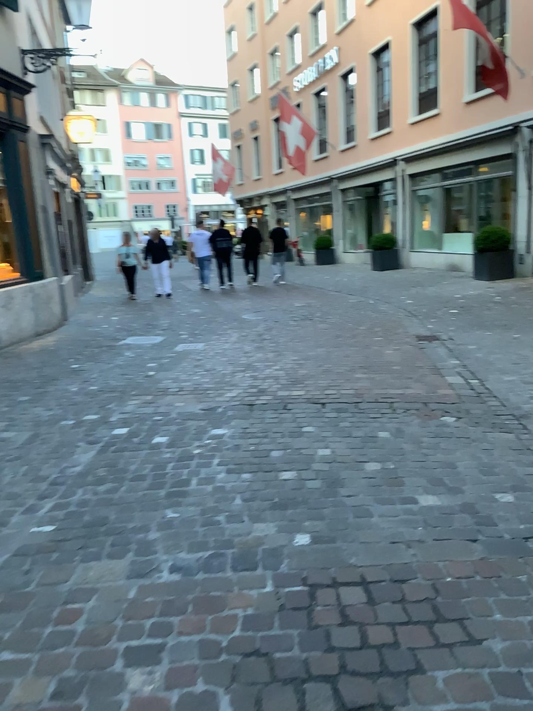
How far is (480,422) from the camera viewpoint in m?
3.67

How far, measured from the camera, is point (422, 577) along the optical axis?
2098 millimetres

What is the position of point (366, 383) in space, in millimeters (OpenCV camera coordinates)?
(807, 284, 4695)

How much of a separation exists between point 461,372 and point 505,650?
3.37 m

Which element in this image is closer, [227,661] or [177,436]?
[227,661]

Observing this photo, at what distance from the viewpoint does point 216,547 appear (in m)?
2.38

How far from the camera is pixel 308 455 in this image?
129 inches

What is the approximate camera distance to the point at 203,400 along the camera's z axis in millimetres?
4461

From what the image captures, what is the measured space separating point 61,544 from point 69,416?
1871 mm

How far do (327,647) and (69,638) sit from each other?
824 millimetres

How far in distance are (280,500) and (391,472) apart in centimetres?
63

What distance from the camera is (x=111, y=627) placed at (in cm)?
192

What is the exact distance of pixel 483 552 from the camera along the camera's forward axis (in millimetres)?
2252

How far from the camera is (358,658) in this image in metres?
1.71

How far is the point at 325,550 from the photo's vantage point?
231cm

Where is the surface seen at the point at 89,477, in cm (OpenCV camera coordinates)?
(-94, 69, 315)

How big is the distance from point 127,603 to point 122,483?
1050 millimetres

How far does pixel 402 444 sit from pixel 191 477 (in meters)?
1.21

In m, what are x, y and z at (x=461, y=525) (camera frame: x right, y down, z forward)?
(0.82, 0.74, 2.46)
